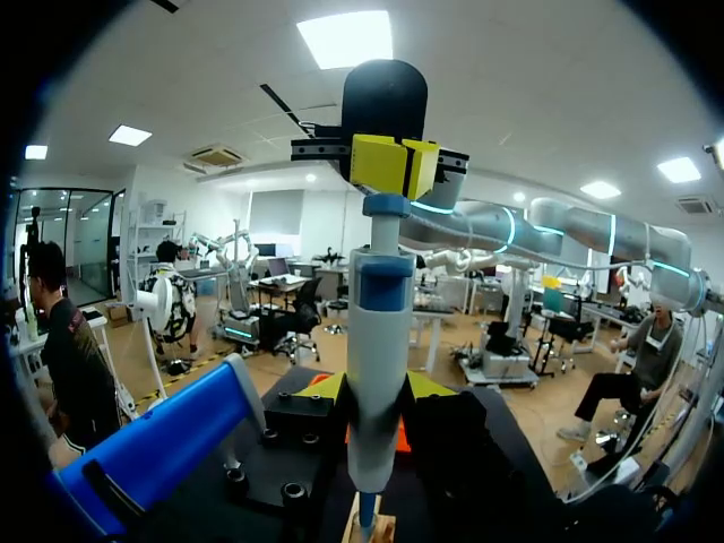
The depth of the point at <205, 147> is 2.501 meters.
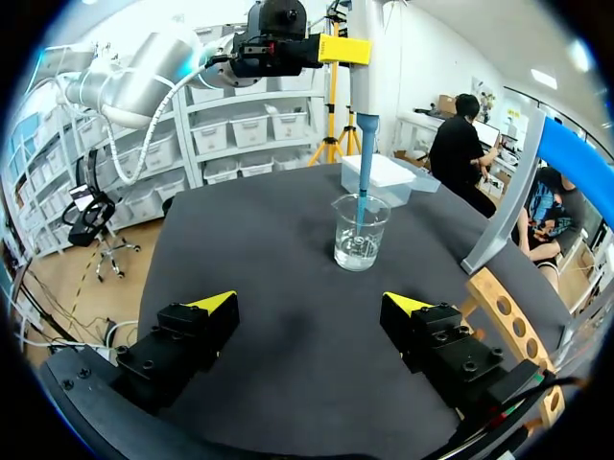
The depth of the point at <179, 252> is 0.276 meters.
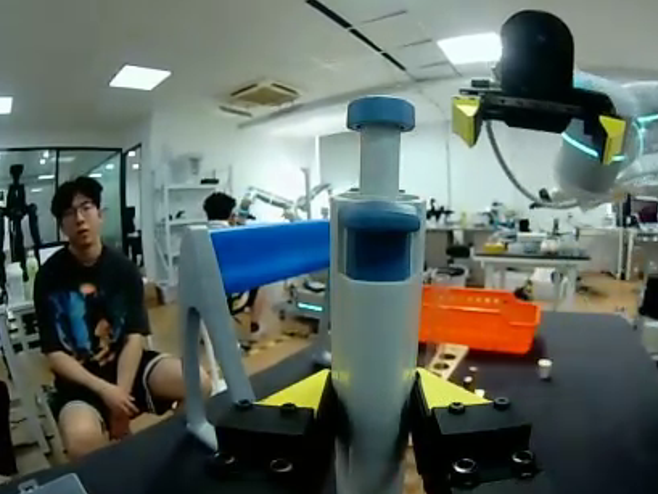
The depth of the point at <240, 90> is 3.944 meters.
